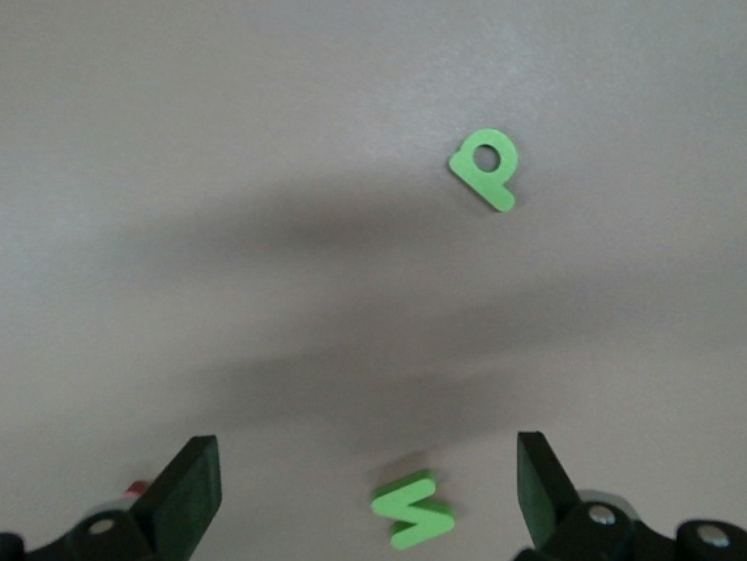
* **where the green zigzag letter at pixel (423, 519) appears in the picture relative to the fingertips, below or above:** below
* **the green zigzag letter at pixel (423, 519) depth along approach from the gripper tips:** 6.2 cm
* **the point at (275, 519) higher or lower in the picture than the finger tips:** lower
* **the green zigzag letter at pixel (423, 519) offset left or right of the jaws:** right by 2.1 cm
